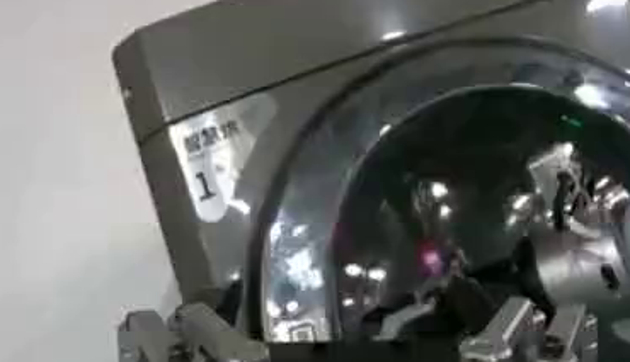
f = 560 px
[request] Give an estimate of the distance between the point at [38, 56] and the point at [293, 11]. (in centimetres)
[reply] 105.9 centimetres.
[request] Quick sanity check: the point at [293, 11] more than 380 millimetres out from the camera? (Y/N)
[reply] Y.
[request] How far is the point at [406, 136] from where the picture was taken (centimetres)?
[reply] 62.0 centimetres.
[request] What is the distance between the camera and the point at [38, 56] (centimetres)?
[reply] 147.0 centimetres.
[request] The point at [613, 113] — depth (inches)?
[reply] 24.9 inches.
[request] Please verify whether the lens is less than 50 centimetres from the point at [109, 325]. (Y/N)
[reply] N.
